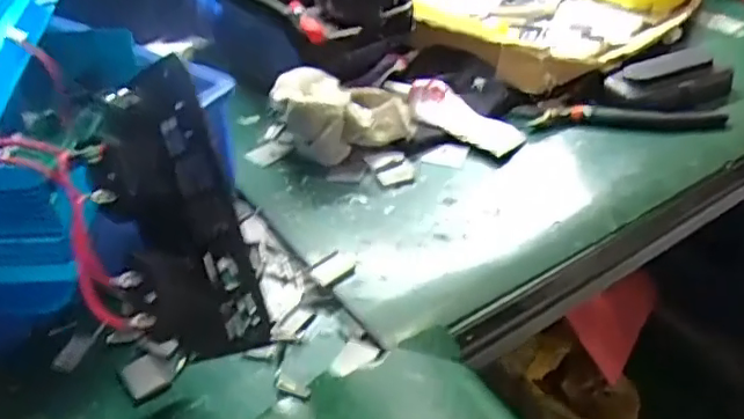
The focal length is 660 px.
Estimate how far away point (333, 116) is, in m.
0.441
